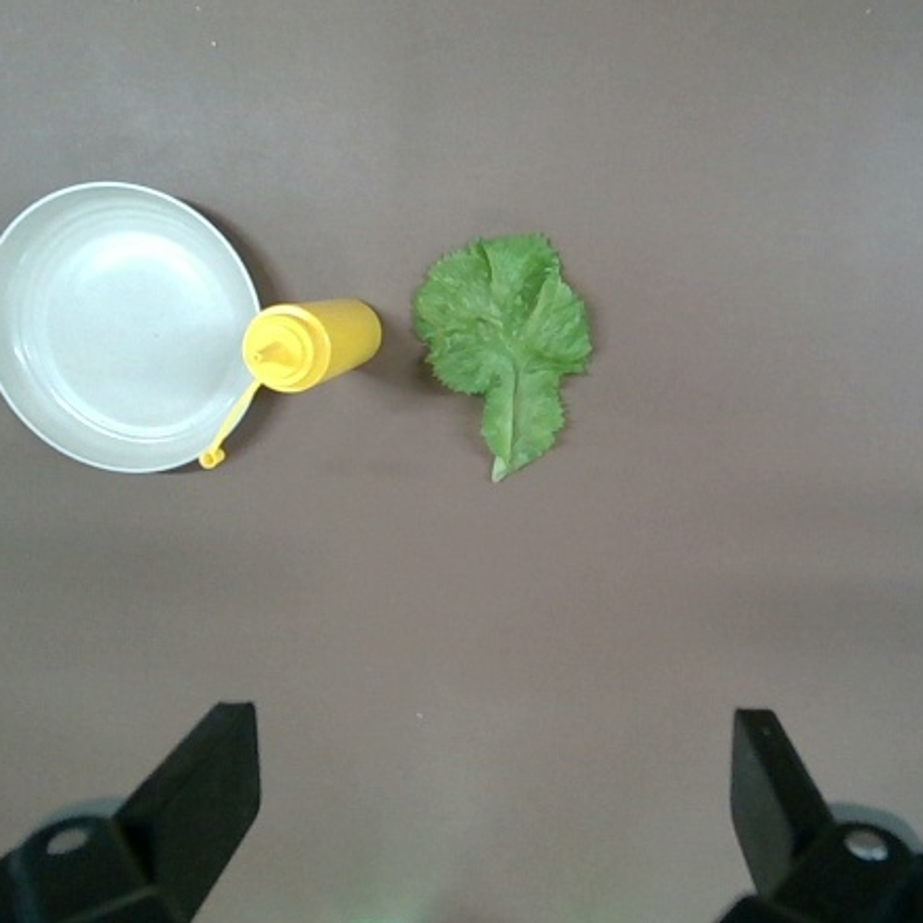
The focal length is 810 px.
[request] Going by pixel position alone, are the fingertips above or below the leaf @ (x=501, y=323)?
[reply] The fingertips appear below the leaf @ (x=501, y=323) in the shot.
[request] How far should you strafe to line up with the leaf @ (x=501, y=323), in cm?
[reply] 2.3 cm left to line up with the leaf @ (x=501, y=323).
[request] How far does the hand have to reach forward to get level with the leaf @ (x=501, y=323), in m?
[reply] Still 0.402 m.
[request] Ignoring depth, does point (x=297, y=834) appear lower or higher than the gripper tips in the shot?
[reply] Point (x=297, y=834) is lower in the shot.
